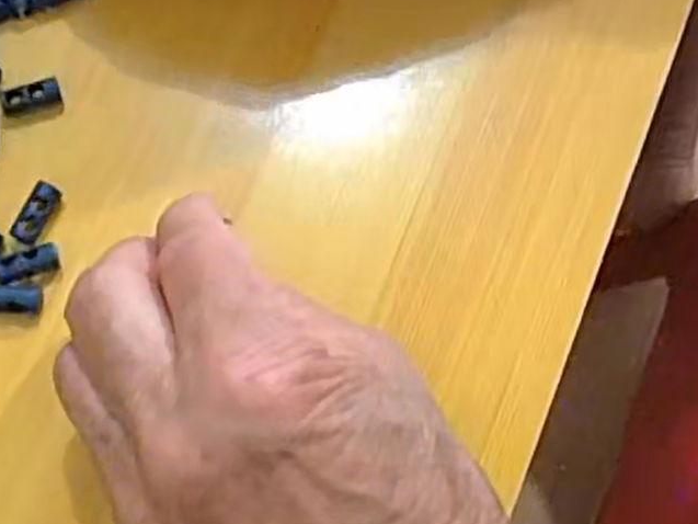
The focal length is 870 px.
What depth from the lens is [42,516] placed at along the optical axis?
8.66 inches

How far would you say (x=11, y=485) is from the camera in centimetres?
22.3

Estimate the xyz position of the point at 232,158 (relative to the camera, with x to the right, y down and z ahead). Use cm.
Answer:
(-3.6, -3.1, 26.2)

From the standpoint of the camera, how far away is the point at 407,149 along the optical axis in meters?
0.270

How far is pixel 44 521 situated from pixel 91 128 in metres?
0.116

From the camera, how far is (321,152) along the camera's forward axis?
0.876 ft

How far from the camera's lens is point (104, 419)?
7.29 inches

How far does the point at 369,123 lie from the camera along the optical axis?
27.0 cm

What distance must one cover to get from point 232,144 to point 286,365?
111mm

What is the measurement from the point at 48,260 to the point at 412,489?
125mm

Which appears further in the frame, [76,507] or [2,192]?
[2,192]

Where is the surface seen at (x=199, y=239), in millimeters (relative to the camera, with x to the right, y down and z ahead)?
(-35, -5, 198)

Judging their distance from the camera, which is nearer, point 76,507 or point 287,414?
point 287,414

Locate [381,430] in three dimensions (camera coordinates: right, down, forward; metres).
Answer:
(0.006, 0.035, 0.179)

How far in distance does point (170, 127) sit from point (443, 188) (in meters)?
0.084

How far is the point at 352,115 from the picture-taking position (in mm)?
269

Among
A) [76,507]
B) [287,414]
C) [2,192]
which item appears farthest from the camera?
[2,192]

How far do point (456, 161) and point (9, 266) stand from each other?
0.135 metres

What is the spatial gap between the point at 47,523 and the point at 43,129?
11.6cm

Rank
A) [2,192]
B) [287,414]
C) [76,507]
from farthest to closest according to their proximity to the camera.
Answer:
[2,192] > [76,507] > [287,414]

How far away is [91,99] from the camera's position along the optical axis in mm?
260

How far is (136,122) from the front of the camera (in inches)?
10.27
